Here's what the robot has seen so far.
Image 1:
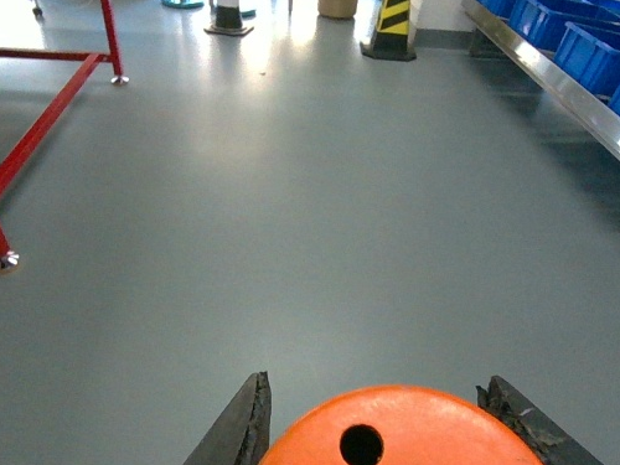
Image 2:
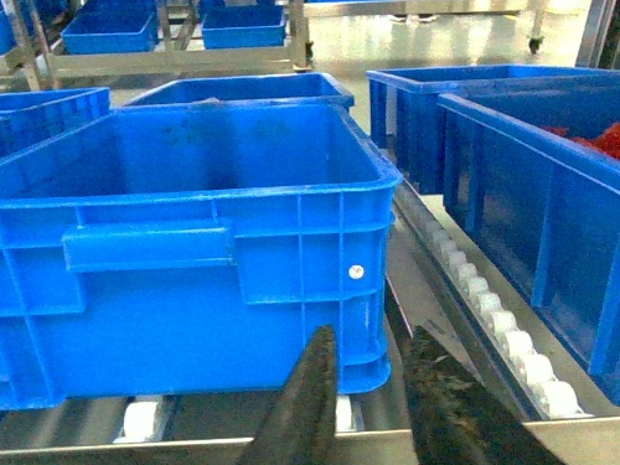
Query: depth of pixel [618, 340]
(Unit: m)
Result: Seen from the camera, pixel [618, 340] lies at a depth of 0.356 meters.
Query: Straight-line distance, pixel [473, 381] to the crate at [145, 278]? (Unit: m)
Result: Straight-line distance, pixel [473, 381] to the crate at [145, 278]: 0.272 meters.
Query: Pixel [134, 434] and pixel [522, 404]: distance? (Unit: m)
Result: The straight-line distance between pixel [134, 434] and pixel [522, 404] is 0.314 meters.
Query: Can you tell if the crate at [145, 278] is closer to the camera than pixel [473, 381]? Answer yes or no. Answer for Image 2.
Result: no
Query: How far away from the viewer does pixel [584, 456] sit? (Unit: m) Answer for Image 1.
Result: The range from the camera to pixel [584, 456] is 0.074 meters.
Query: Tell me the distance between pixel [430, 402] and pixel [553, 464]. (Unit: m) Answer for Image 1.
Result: The straight-line distance between pixel [430, 402] and pixel [553, 464] is 0.019 meters.
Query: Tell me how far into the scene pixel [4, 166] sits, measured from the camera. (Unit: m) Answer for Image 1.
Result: The distance from the camera to pixel [4, 166] is 1.652 meters.
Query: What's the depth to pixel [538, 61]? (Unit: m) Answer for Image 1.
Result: The image puts pixel [538, 61] at a depth of 2.288 meters.
